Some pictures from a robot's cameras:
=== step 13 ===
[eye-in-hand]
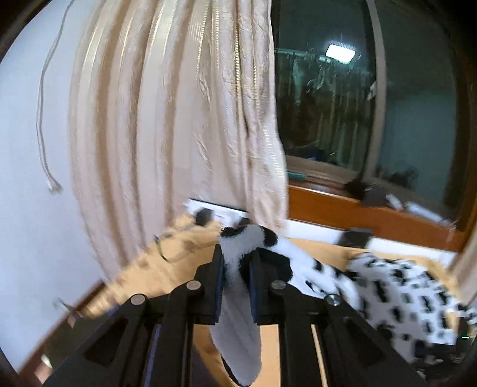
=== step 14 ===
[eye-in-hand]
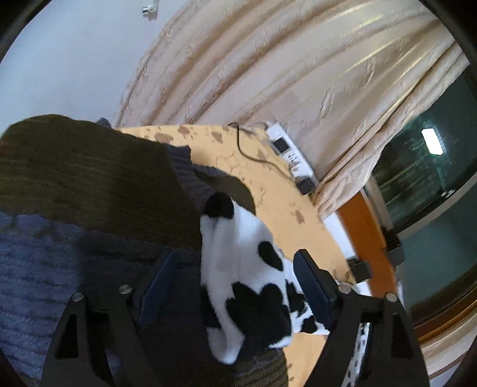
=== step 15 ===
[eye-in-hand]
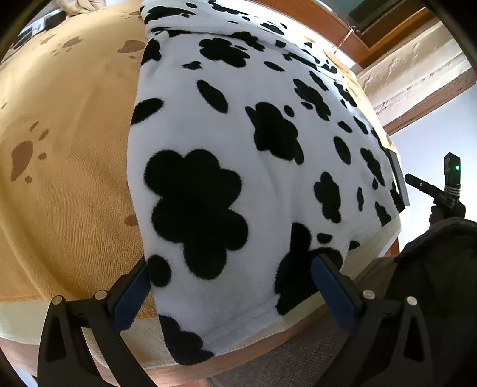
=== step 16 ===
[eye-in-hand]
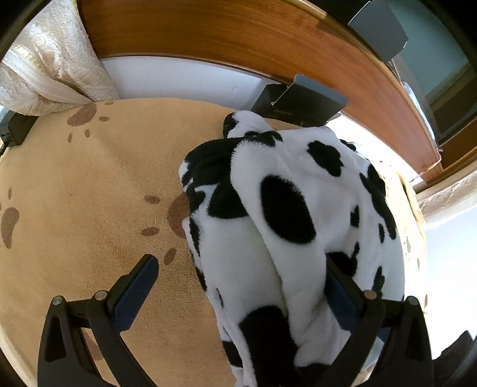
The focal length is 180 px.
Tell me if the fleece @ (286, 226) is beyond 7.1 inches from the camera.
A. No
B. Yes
A
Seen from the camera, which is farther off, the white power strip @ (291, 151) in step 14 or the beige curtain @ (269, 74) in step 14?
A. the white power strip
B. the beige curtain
A
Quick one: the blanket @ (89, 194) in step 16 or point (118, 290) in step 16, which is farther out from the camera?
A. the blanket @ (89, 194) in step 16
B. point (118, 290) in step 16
A
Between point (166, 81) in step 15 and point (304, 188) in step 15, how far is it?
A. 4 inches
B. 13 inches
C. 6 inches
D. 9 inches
C
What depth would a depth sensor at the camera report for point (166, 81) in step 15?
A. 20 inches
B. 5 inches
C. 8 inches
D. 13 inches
B
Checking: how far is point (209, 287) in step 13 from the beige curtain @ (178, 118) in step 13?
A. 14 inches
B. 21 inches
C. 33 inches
B
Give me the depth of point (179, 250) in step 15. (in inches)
4 inches
